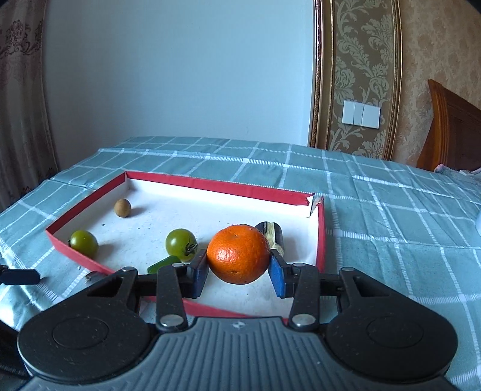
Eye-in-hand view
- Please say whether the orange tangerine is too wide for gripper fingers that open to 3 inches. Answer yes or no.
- No
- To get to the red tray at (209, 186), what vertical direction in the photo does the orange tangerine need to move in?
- Up
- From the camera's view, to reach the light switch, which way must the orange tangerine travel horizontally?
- Right
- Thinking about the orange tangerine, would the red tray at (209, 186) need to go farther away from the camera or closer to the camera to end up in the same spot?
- Closer
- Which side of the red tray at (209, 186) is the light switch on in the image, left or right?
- Right
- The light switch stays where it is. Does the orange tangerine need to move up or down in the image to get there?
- Up
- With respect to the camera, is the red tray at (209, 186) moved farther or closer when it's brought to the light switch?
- Farther
